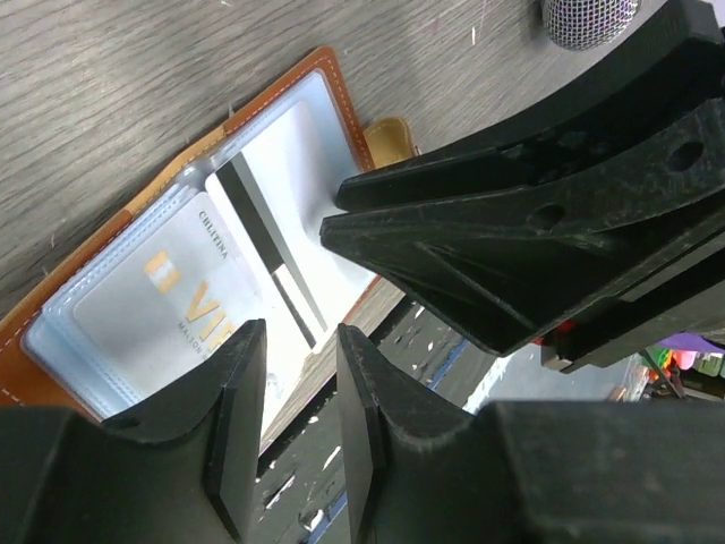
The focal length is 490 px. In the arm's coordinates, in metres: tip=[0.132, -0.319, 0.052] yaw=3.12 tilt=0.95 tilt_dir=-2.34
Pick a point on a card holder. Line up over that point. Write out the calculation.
Card holder: at (6, 376)
Spot straight below the gripper: (237, 311)
Gap right in the image ≈ -0.071 m
Gap up in the image ≈ -0.004 m
Image right, in the arm's axes = (cos(yaw), sin(yaw)) = (cos(3.12), sin(3.12)) = (-1.000, 0.022)
Image up, in the arm's axes = (-sin(yaw), cos(yaw)) = (-0.022, -1.000)
Move = gap right × image right + gap up × image up = -0.071 × (-1.000, 0.022) + (-0.004) × (-0.022, -1.000) = (0.071, 0.002) m
Target = tip + move = (0.132, -0.319) + (0.071, 0.002) = (0.203, -0.317) m
Length of the move = √(0.071² + 0.002²) = 0.071 m
Lined up to begin with (within 0.02 m)? 0.071 ≥ 0.02, so no
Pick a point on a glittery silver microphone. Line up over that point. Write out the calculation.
Glittery silver microphone: at (586, 23)
Spot straight below the gripper: (237, 311)
Gap right in the image ≈ 0.223 m
Gap up in the image ≈ 0.126 m
Image right, in the arm's axes = (cos(yaw), sin(yaw)) = (cos(3.12), sin(3.12)) = (-1.000, 0.022)
Image up, in the arm's axes = (-sin(yaw), cos(yaw)) = (-0.022, -1.000)
Move = gap right × image right + gap up × image up = 0.223 × (-1.000, 0.022) + 0.126 × (-0.022, -1.000) = (-0.226, -0.121) m
Target = tip + move = (0.132, -0.319) + (-0.226, -0.121) = (-0.094, -0.440) m
Length of the move = √((-0.226)² + (-0.121)²) = 0.256 m
Lined up to begin with (within 0.02 m)? 0.256 ≥ 0.02, so no
